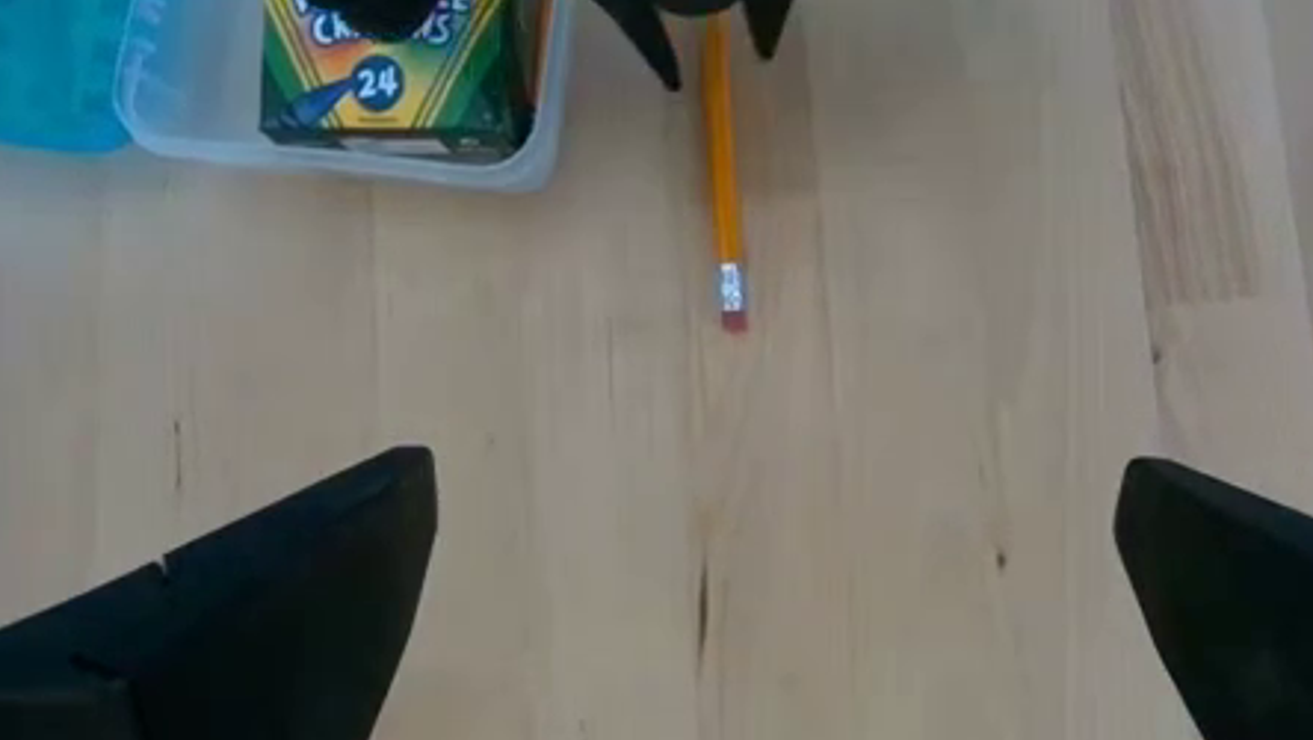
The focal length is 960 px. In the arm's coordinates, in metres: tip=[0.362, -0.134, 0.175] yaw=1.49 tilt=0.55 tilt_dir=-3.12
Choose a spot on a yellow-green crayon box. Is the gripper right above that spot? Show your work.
Yellow-green crayon box: at (430, 93)
Where the gripper would land: (768, 520)
Offset right in the image ≈ -0.093 m
Offset up in the image ≈ 0.119 m
Image right, in the arm's axes = (cos(yaw), sin(yaw)) = (cos(1.49), sin(1.49)) = (0.081, 0.997)
Image up, in the arm's axes = (-sin(yaw), cos(yaw)) = (-0.997, 0.081)
Move = offset right × image right + offset up × image up = -0.093 × (0.081, 0.997) + 0.119 × (-0.997, 0.081) = (-0.126, -0.083) m
Goal = tip + move = (0.362, -0.134) + (-0.126, -0.083) = (0.236, -0.217) m
Distance to move = √((-0.126)² + (-0.083)²) = 0.151 m
Lined up (within 0.02 m)? 0.151 ≥ 0.02, so no
